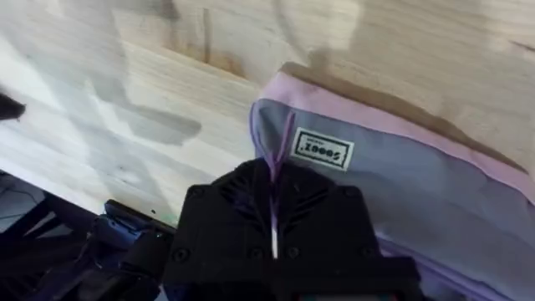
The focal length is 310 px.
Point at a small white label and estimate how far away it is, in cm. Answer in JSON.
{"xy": [318, 147], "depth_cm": 20.1}
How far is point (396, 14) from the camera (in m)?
0.19
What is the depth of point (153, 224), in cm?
45.9
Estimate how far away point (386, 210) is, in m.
0.20
